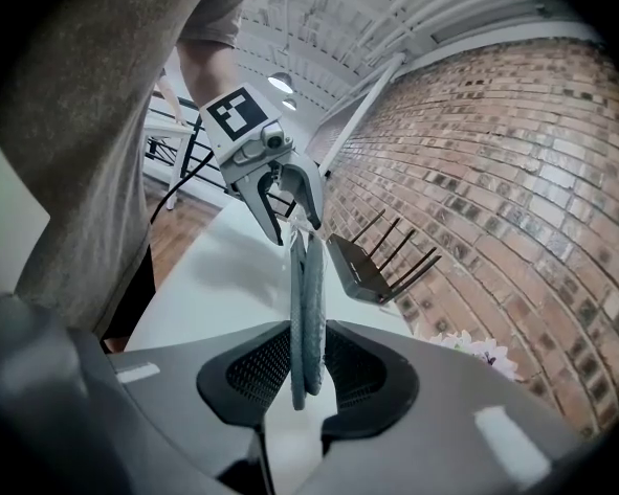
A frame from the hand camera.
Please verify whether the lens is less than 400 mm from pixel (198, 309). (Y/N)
Y
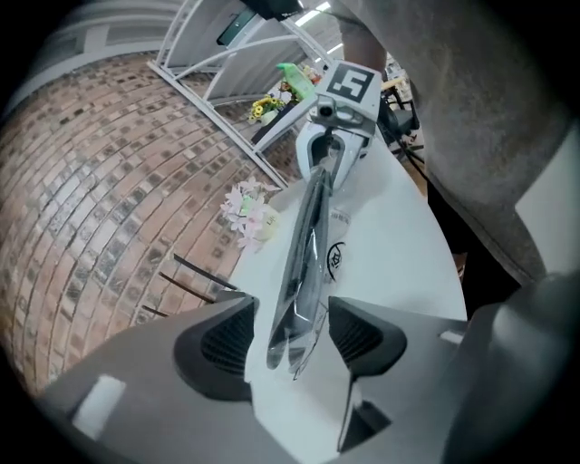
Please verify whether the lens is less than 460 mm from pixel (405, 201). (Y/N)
Y
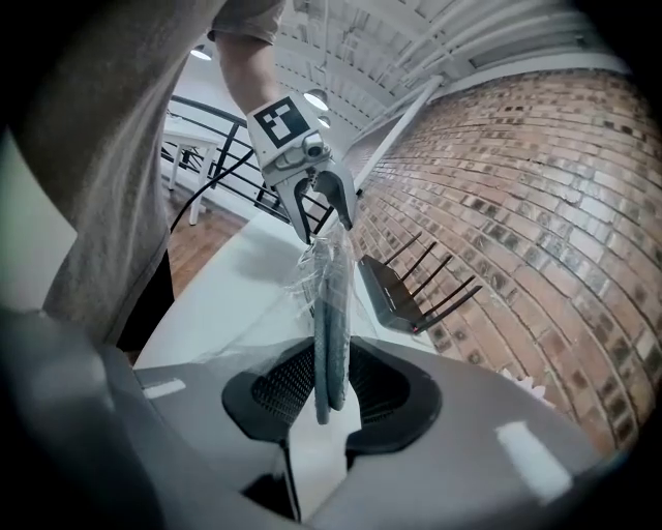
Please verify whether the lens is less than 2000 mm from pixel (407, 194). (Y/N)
Y
